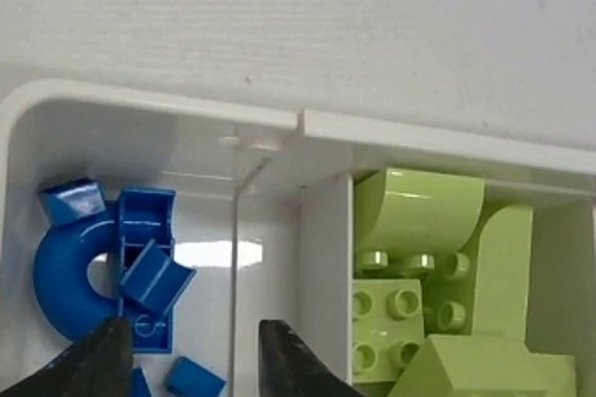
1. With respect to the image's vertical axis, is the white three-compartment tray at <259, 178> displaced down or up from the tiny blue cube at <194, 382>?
up
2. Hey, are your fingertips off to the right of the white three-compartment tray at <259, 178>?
No.
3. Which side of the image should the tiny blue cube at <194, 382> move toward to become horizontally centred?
right
